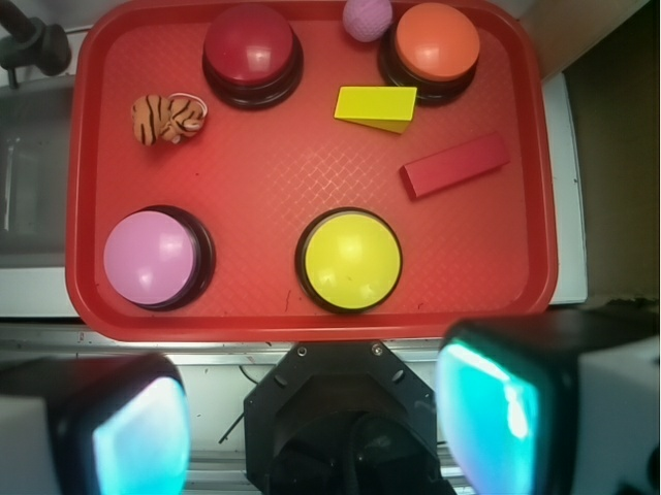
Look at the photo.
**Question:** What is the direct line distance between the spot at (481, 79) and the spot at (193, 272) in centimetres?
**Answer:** I'd say 30.8 cm.

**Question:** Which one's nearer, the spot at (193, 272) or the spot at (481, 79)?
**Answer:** It's the spot at (193, 272).

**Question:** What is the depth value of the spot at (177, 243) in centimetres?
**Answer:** Around 25.9 cm.

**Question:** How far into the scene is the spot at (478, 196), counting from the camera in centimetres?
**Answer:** 29.8 cm.

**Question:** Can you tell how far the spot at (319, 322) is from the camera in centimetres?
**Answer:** The depth is 28.1 cm.

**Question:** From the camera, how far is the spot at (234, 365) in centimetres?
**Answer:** It's 29.4 cm away.

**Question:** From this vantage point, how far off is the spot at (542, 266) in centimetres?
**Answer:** 28.3 cm, roughly.

